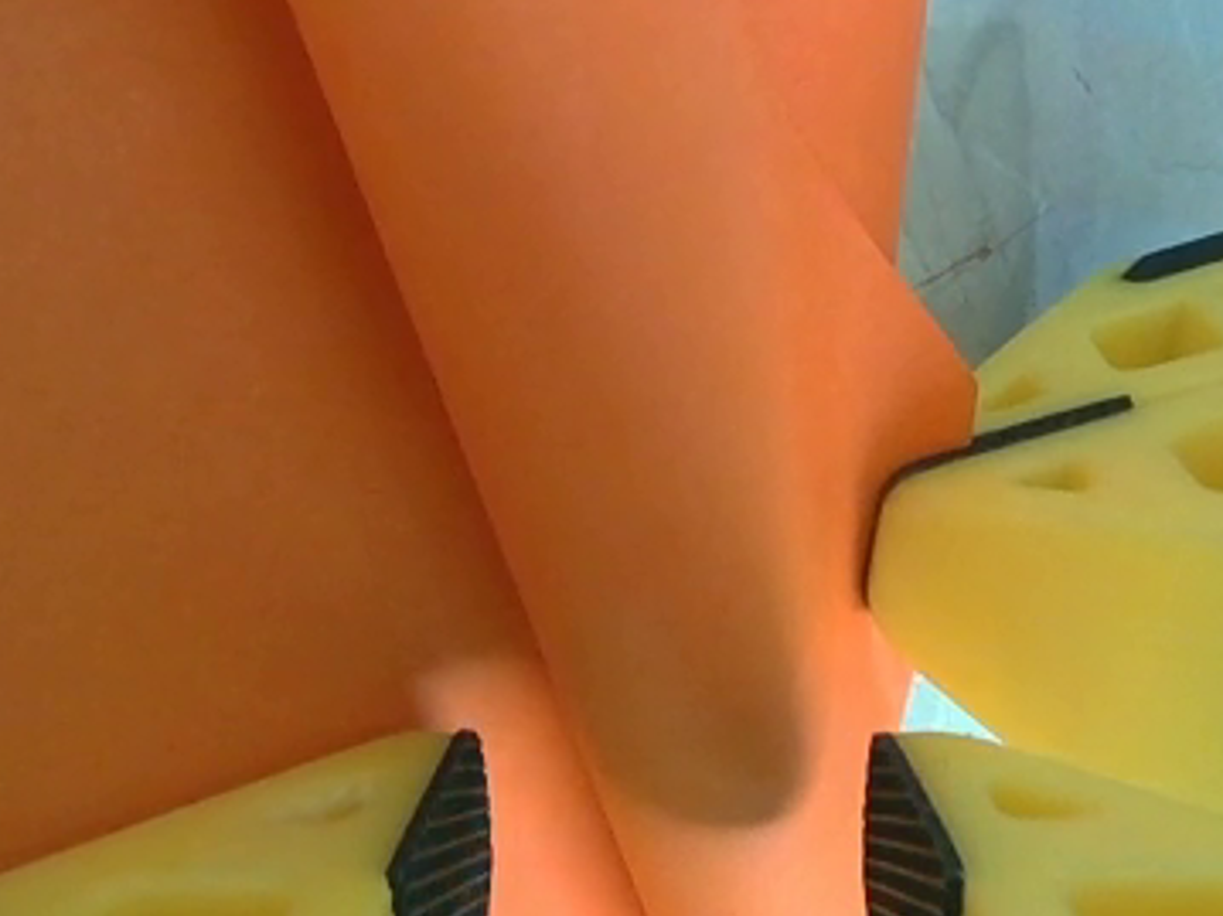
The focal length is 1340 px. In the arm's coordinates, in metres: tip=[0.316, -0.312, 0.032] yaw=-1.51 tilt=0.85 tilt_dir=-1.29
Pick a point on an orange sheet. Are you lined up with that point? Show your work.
Orange sheet: pixel (42, 492)
Where the gripper would land if lowered straight down: (603, 760)
Offset right in the picture ≈ -0.033 m
Offset up in the picture ≈ 0.031 m
Picture right, in the arm's axes = (cos(yaw), sin(yaw)) = (cos(-1.51), sin(-1.51)) = (0.061, -0.998)
Picture up, in the arm's axes = (-sin(yaw), cos(yaw)) = (0.998, 0.061)
Move = offset right · picture right + offset up · picture up = -0.033 · (0.061, -0.998) + 0.031 · (0.998, 0.061) = (0.029, 0.035) m
New position = tip + move = (0.316, -0.312) + (0.029, 0.035) = (0.345, -0.277) m
Distance to move = √(0.029² + 0.035²) = 0.045 m
Lined up (within 0.02 m)? 0.045 ≥ 0.02, so no
